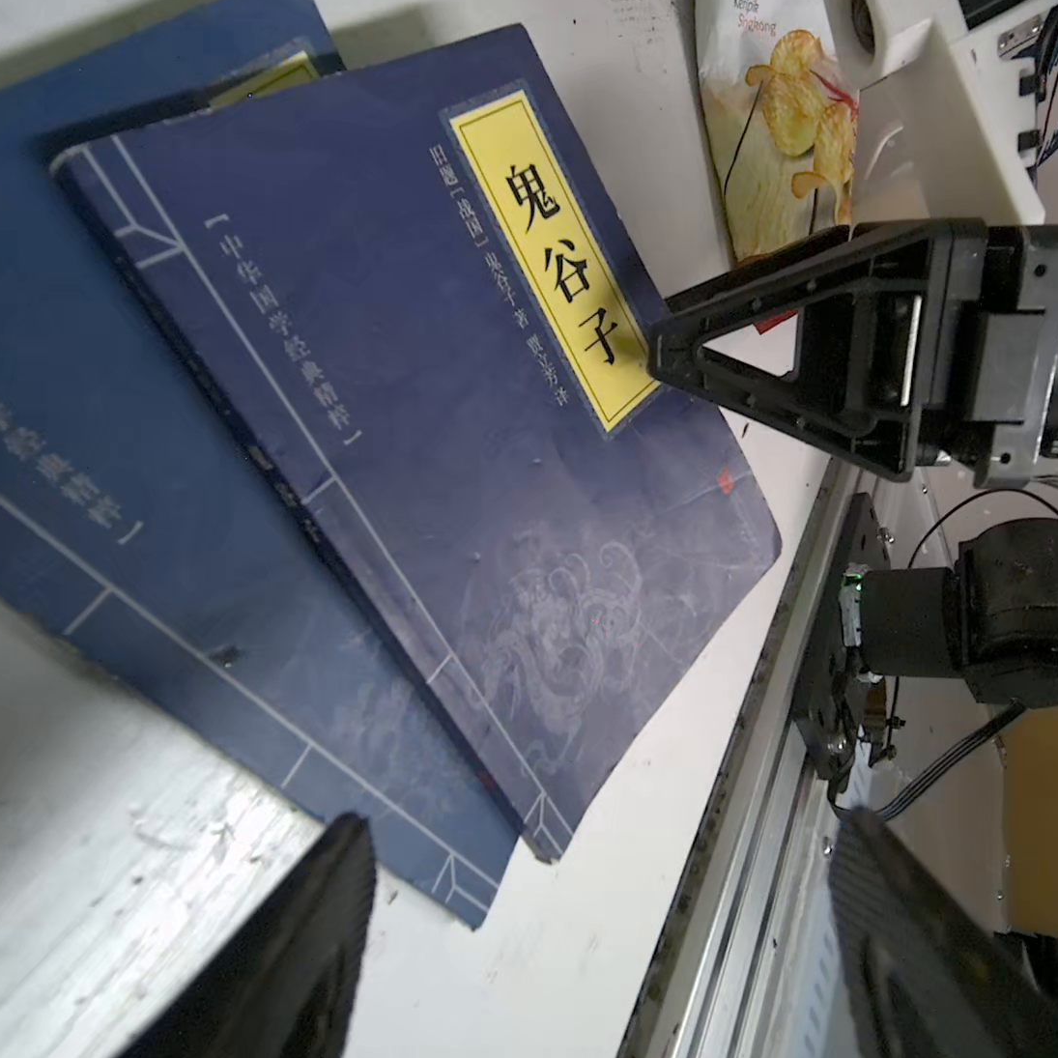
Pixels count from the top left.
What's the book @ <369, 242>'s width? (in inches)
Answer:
7.2 inches
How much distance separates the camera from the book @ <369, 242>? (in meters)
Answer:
0.152 meters
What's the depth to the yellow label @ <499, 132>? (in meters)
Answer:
0.182 meters
